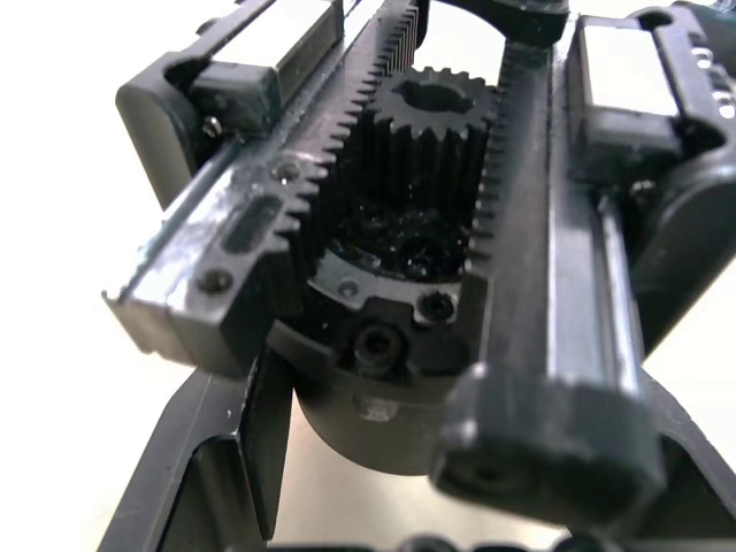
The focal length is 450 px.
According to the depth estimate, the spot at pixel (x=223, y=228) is 6 cm from the camera.
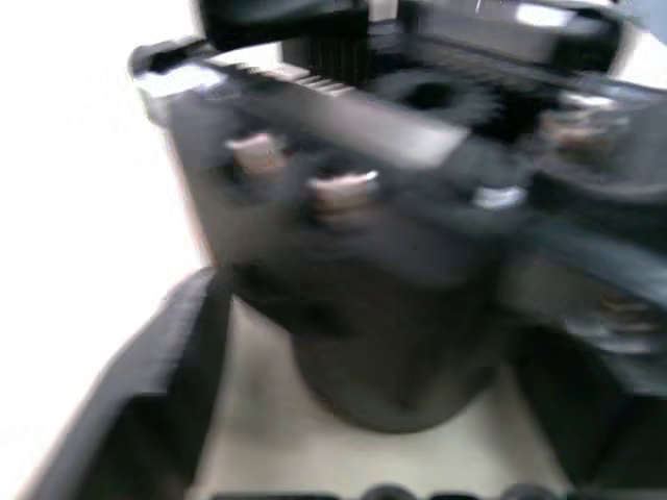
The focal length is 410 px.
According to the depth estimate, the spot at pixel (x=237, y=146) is 6 cm from the camera.
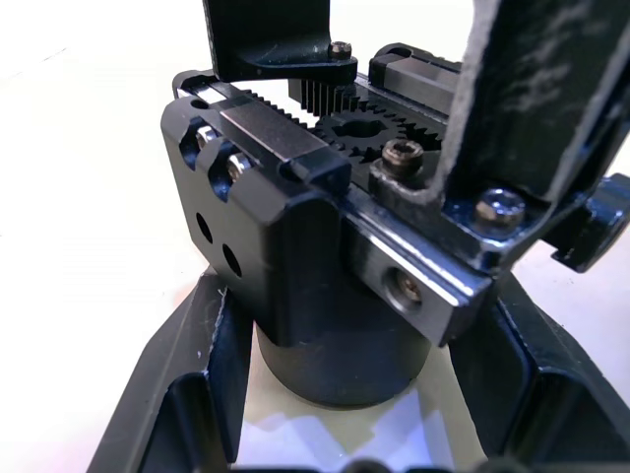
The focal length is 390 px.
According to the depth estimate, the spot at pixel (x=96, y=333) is 10 cm from the camera.
